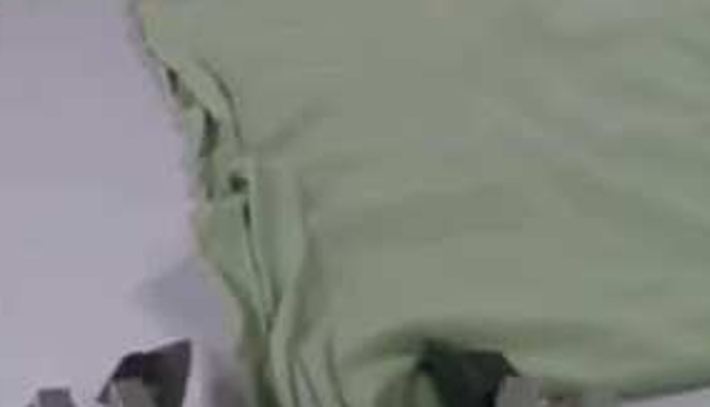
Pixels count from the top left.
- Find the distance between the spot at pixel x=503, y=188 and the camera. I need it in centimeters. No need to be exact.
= 30
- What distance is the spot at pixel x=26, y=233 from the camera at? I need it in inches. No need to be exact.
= 12
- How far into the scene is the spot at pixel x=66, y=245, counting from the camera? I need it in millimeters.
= 289
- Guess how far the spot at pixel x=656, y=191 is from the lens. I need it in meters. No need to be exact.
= 0.30
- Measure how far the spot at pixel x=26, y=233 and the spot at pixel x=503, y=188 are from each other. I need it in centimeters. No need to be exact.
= 18
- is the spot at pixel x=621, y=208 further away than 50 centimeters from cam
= no
